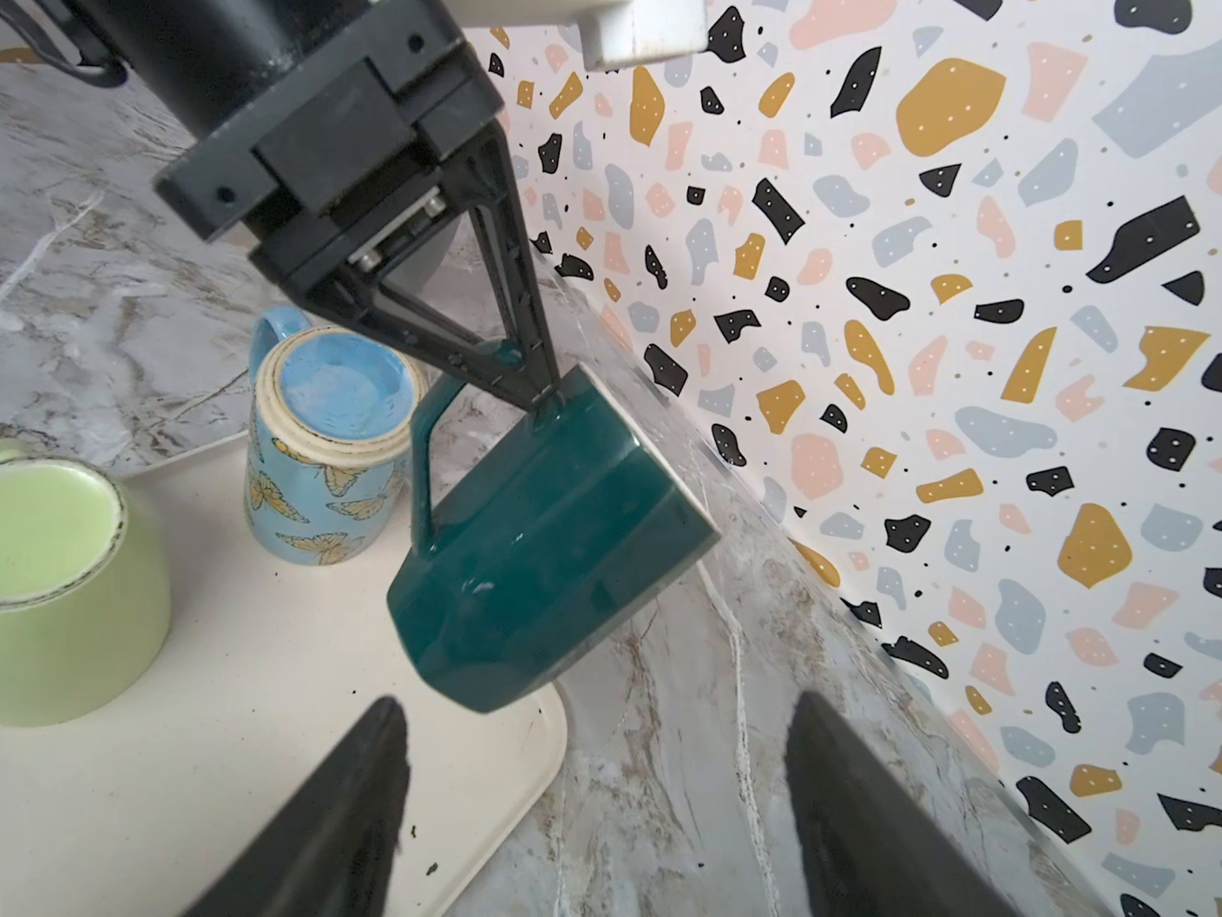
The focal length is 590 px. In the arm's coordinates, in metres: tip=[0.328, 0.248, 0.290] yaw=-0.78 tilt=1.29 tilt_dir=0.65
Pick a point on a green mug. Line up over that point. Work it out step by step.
Green mug: at (569, 528)
Going straight down, the gripper lands: below the picture
Error right in the picture: about 0.019 m
Error up in the picture: about 0.074 m
Picture right, in the arm's axes = (cos(yaw), sin(yaw)) = (cos(-0.78), sin(-0.78)) = (0.711, -0.703)
Picture up, in the arm's axes = (-sin(yaw), cos(yaw)) = (0.703, 0.711)
Move = error right * picture right + error up * picture up = 0.019 * (0.711, -0.703) + 0.074 * (0.703, 0.711) = (0.066, 0.039) m
Goal = tip + move = (0.328, 0.248) + (0.066, 0.039) = (0.394, 0.287) m
Distance to move = sqrt(0.066^2 + 0.039^2) = 0.077 m
Already lined up (within 0.02 m)? 0.077 >= 0.02, so no
